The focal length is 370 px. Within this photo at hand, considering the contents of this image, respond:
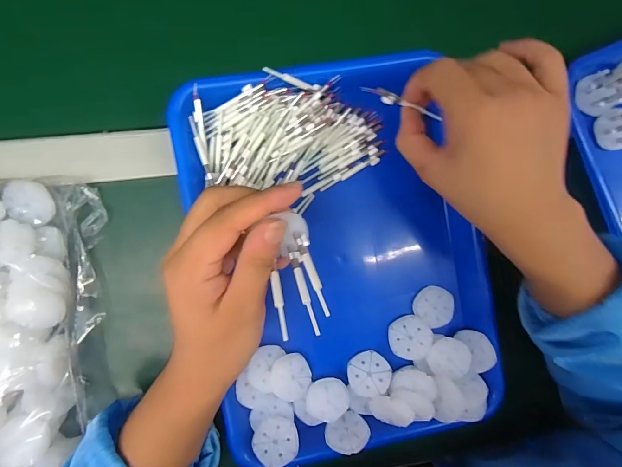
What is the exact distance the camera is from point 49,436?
11.33 inches

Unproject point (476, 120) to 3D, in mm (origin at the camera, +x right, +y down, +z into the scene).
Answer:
(107, -73, 237)

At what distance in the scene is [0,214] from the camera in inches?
11.47

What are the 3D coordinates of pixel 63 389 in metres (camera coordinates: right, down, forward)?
(-0.198, 0.125, 0.293)

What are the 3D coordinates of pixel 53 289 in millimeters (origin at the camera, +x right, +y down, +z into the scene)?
(-203, 44, 289)

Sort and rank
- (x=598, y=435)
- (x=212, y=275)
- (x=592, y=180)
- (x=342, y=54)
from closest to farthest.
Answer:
(x=212, y=275) < (x=598, y=435) < (x=592, y=180) < (x=342, y=54)

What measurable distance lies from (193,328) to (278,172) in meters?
0.154

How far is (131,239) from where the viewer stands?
13.26 inches

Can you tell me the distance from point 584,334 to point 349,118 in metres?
0.249

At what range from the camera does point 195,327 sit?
224 millimetres

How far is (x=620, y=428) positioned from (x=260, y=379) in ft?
0.921

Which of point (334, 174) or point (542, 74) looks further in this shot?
point (334, 174)

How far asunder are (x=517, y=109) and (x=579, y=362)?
0.679 ft

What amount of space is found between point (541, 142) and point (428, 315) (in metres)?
0.174

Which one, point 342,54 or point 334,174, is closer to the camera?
point 334,174

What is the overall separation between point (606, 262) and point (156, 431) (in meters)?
0.343

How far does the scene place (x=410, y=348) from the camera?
0.334m

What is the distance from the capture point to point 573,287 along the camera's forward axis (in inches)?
10.28

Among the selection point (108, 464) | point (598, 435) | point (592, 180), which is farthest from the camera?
point (592, 180)

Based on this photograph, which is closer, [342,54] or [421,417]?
[421,417]

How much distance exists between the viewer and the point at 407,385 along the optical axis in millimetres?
319

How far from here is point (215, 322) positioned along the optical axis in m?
0.220

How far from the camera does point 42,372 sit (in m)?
0.283
